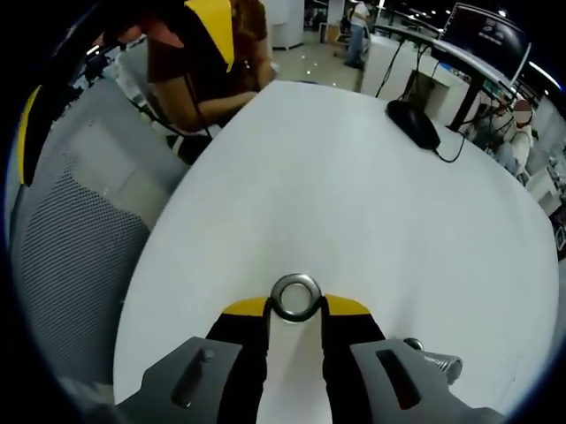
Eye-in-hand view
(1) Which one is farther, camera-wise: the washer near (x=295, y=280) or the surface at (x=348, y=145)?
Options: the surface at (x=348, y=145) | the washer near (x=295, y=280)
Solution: the surface at (x=348, y=145)
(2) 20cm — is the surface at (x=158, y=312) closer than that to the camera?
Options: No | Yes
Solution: Yes
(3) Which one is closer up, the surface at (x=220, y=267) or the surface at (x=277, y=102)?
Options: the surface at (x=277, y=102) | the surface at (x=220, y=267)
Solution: the surface at (x=220, y=267)
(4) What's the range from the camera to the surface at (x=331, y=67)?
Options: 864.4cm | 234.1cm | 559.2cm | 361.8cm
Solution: 234.1cm
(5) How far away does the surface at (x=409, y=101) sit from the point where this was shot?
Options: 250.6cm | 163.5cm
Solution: 163.5cm
